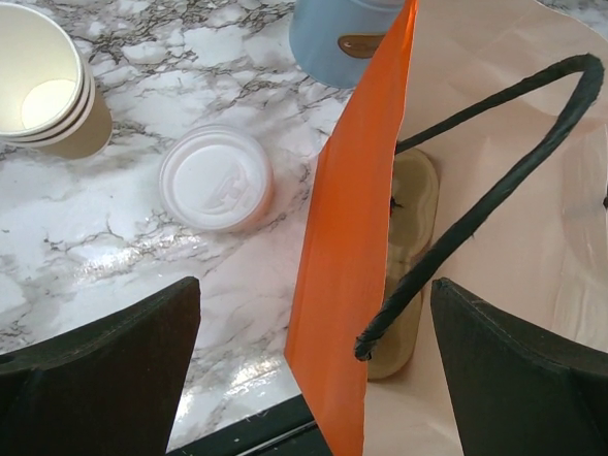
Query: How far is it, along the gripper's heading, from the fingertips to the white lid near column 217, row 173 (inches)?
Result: 7.3 inches or so.
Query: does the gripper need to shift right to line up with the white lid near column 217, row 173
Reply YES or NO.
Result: NO.
